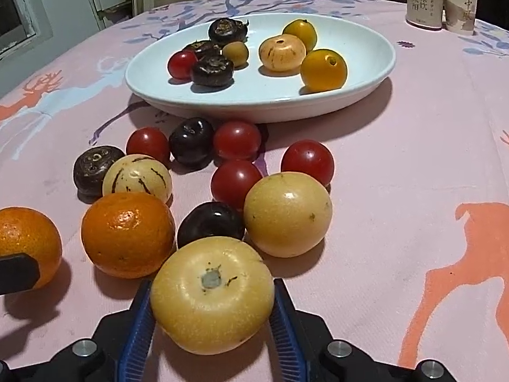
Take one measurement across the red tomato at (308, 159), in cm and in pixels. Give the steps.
Actual size ≈ 2.8 cm
Edge pixels: (285, 151), (334, 168)
Size in pixels = sqrt((334 - 285)^2 + (168 - 151)^2) = 52 px
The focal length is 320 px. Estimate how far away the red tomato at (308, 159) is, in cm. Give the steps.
Distance = focal length * actual size / size in pixels = 320 * 2.8 / 52 = 17.2 cm
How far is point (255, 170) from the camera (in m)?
0.168
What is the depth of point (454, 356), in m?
0.096
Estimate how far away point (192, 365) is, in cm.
12.2
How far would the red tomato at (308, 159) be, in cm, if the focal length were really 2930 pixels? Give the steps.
Distance = focal length * actual size / size in pixels = 2930 * 2.8 / 52 = 157.8 cm
